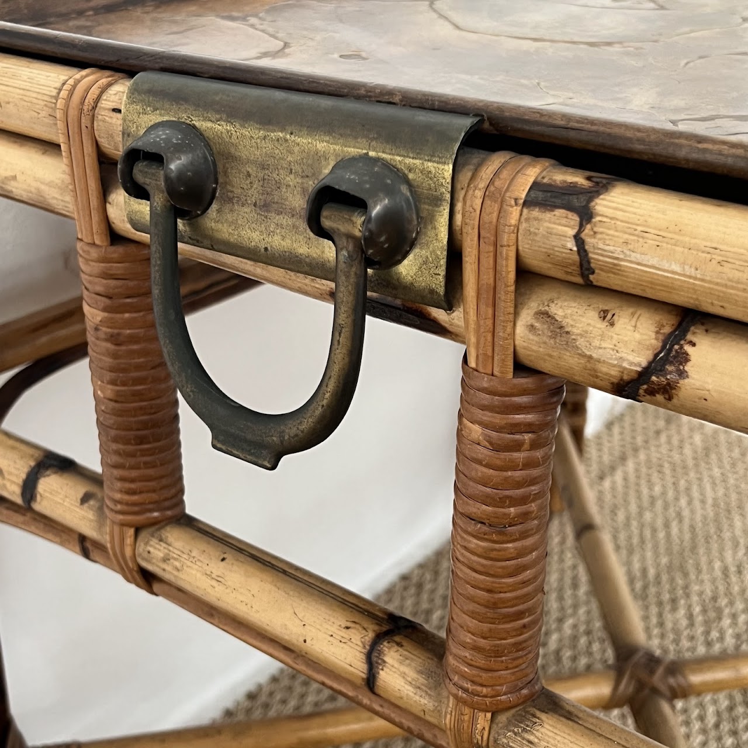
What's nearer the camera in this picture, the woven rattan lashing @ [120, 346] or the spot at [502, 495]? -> the spot at [502, 495]
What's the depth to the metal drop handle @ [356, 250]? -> 36.6 cm
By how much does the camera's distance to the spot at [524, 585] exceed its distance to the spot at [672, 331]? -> 5.5 cm
